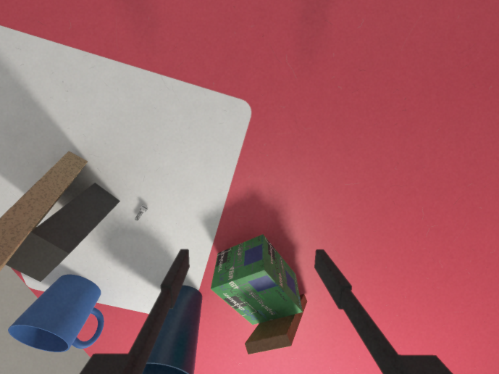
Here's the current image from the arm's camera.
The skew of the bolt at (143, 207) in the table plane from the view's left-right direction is 51 deg.
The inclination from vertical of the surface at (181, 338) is 7 deg.
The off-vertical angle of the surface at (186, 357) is 7 deg.
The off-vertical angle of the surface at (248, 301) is 90 deg.
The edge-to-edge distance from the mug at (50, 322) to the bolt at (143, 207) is 20.0 cm.
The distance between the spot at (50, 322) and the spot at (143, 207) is 23.3 cm.
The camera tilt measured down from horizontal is 58 deg.
